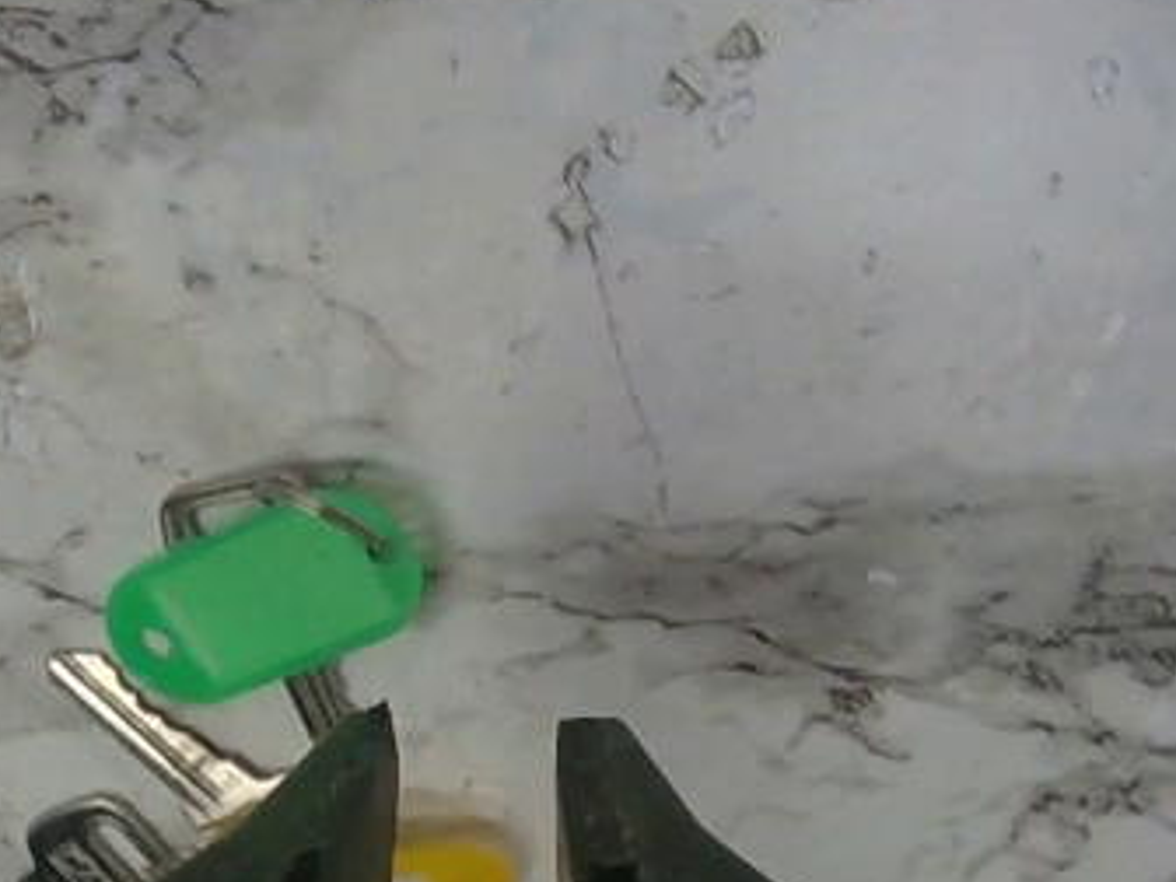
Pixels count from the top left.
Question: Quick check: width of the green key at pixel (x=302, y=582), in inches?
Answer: 0.8 in

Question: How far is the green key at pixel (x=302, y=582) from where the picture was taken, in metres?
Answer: 0.175 m

